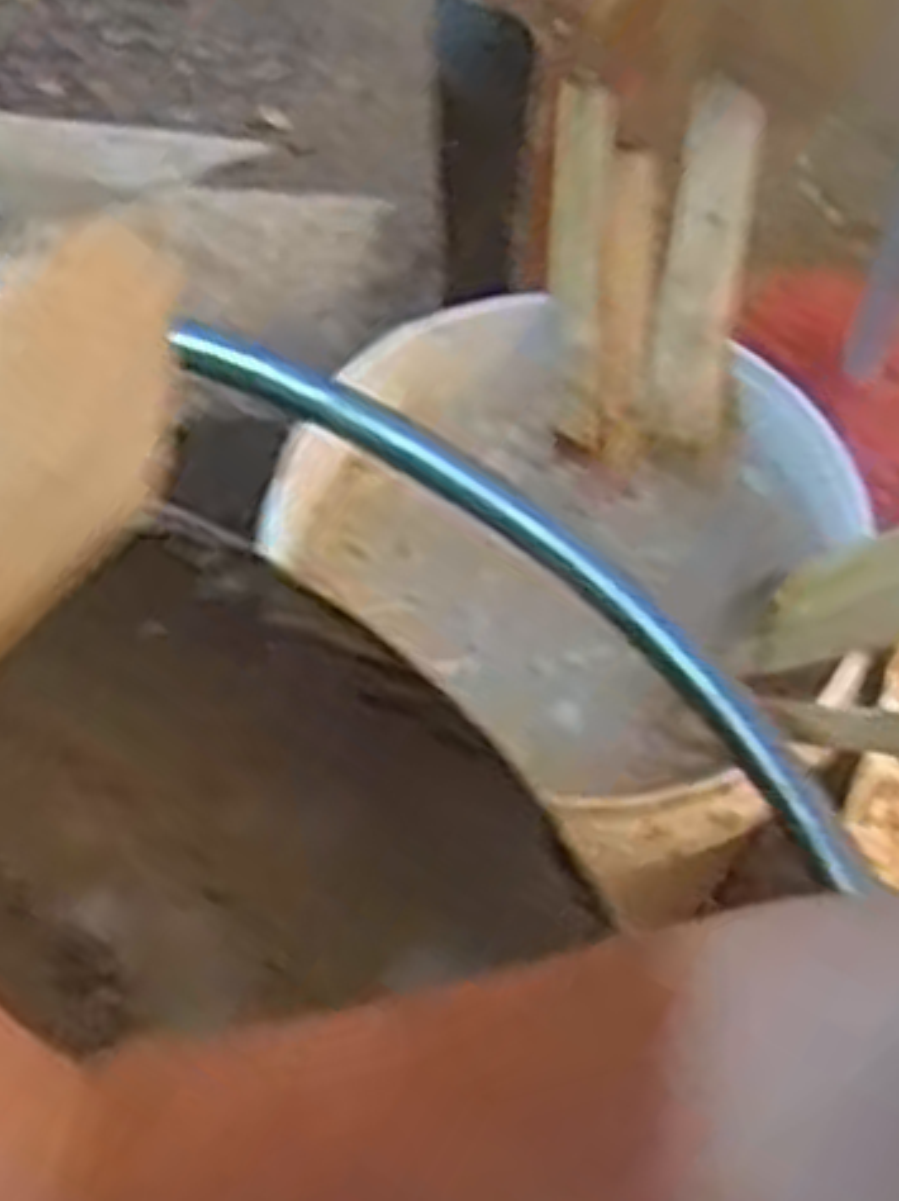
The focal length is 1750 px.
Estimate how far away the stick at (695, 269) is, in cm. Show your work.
Edge pixels: (728, 85), (676, 454)
Physical size ≈ 18.2 cm
Size in the image = √((728 − 676)² + (454 − 85)²) = 373 px
Distance = focal length × physical size ÷ size in the image = 1750 × 18.2 ÷ 373 = 85.4 cm
